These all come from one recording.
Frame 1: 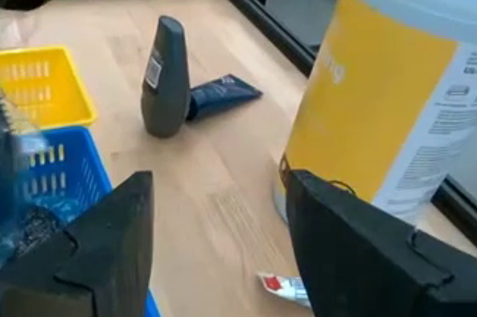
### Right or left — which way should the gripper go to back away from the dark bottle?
Right.

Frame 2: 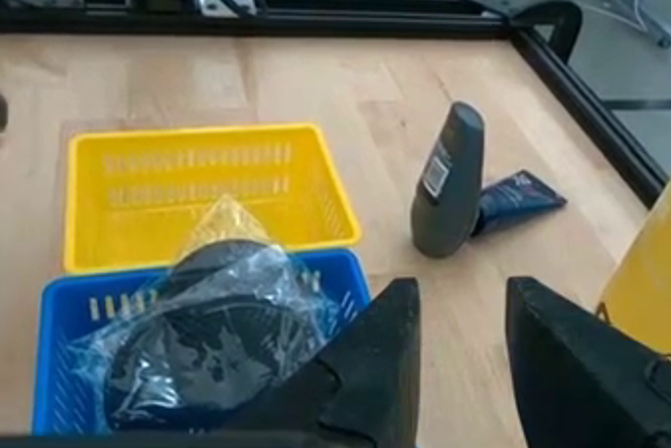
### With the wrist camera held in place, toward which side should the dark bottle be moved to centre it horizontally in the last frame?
Left.

